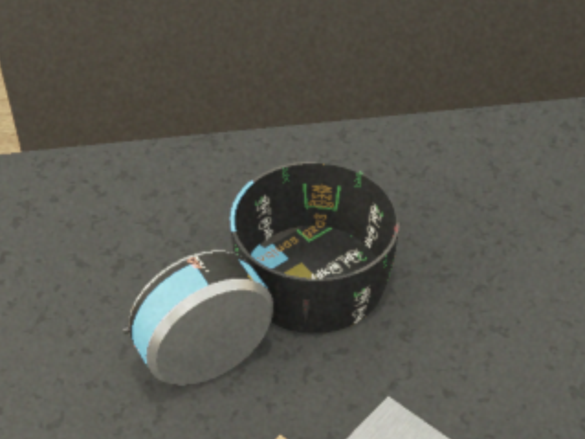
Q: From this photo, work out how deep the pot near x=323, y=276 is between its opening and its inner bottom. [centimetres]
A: about 6 centimetres
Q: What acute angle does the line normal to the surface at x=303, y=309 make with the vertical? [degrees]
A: about 85°
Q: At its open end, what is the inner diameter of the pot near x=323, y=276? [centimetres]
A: about 11 centimetres
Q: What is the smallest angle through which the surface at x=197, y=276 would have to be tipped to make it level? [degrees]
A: about 2°
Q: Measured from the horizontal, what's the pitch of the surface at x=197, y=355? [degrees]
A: about 90°
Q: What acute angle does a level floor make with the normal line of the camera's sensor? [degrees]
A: about 45°
